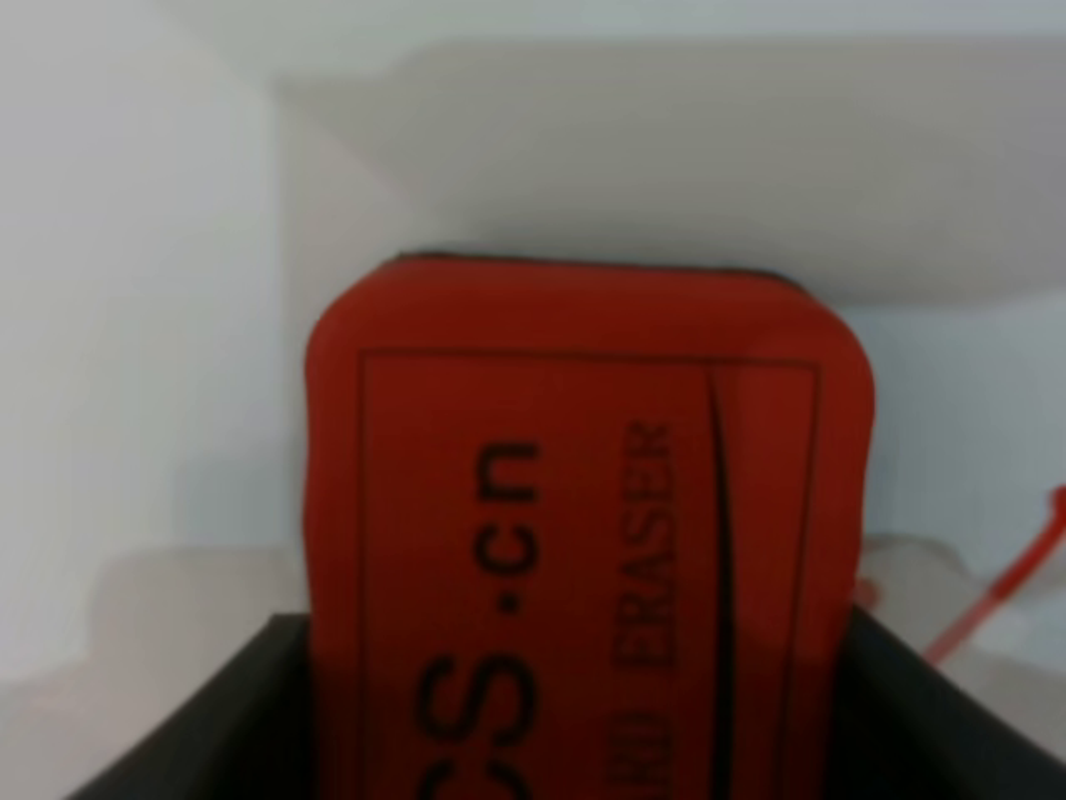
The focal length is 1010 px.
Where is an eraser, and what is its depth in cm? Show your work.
Position in the image: (585, 534)
Edges: (303, 527), (860, 527)
Span in the image = 860 − 303 = 557 px
True span ≈ 6.2 cm
Distance from the camera = focal length × true span ÷ span in the image = 1010 × 6.2 ÷ 557 = 11.2 cm
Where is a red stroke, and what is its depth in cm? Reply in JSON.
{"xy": [1000, 592], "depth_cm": 15.3}
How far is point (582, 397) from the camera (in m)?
0.111
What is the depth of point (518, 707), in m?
0.116
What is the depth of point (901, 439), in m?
0.147
